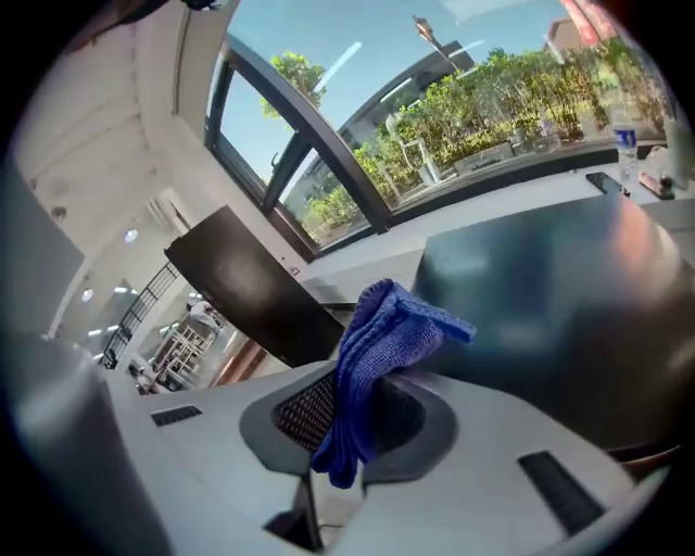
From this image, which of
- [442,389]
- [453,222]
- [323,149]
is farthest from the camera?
[323,149]

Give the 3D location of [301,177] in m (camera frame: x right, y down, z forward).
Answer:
(-0.352, -0.717, 1.017)

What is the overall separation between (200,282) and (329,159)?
0.857m

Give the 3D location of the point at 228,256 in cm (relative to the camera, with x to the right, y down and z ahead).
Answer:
(-61.8, -11.7, 71.1)

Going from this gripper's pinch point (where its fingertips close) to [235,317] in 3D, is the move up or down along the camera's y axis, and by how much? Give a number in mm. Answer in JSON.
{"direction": "down", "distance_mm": 135}

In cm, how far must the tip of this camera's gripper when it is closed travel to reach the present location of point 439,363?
11.6

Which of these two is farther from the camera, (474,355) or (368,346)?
(474,355)

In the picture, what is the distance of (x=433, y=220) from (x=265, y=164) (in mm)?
1259

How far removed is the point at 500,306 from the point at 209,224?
105.9 centimetres

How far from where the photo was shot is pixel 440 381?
0.071m

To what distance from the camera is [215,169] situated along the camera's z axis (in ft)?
3.502

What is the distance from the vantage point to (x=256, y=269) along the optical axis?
0.803 m

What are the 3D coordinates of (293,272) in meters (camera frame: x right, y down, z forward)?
(-0.539, -0.074, 1.482)

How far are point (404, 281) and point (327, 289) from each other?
0.629 metres

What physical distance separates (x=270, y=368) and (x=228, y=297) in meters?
1.117

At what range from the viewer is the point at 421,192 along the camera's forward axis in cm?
72.4

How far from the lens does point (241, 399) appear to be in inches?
1.97

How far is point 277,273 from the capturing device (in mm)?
876

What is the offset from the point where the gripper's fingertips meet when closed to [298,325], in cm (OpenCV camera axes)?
(-30.9, 21.4, 82.2)

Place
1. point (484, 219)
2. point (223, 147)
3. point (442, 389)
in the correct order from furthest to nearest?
point (223, 147), point (484, 219), point (442, 389)

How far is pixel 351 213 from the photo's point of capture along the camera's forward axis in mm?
1061

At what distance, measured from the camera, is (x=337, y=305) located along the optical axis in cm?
135.9

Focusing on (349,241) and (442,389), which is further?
(349,241)

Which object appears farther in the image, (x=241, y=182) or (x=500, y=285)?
(x=241, y=182)

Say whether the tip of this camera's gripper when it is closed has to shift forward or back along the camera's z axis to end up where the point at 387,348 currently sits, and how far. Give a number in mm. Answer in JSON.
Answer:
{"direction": "back", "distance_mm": 23}

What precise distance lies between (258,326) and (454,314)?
0.884 meters

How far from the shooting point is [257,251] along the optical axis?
0.811 m
